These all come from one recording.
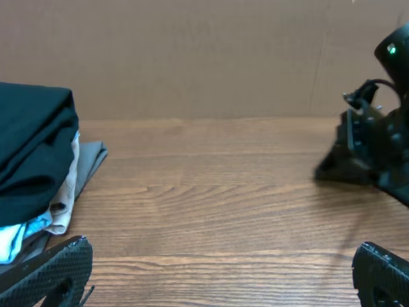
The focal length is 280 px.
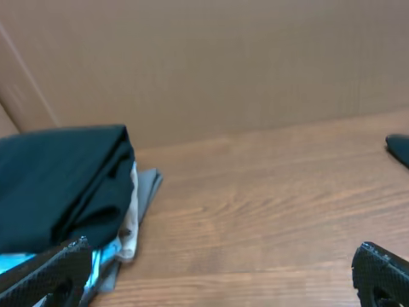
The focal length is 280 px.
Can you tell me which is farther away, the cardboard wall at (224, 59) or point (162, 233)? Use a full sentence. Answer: Of the cardboard wall at (224, 59) and point (162, 233), the one farther from the camera is the cardboard wall at (224, 59).
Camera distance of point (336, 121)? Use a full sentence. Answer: Relative to the camera, point (336, 121) sits at a depth of 56.5 cm.
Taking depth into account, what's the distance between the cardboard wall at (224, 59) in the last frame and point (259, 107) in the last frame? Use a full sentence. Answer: The distance of the cardboard wall at (224, 59) in the last frame from point (259, 107) in the last frame is about 12.3 cm.
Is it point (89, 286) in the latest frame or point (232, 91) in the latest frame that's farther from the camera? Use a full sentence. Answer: Of the pair point (89, 286) in the latest frame and point (232, 91) in the latest frame, the one farther out is point (232, 91) in the latest frame.
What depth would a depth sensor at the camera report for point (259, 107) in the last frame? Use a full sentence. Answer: Point (259, 107) in the last frame has a depth from the camera of 58.5 cm.
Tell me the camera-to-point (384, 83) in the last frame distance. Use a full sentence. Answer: Point (384, 83) in the last frame lies at roughly 52.8 cm from the camera.
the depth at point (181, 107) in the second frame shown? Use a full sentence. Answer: The range from the camera to point (181, 107) in the second frame shown is 60.6 cm.
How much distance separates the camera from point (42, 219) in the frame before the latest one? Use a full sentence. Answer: Looking through the camera, point (42, 219) in the frame before the latest one is about 30.4 cm away.
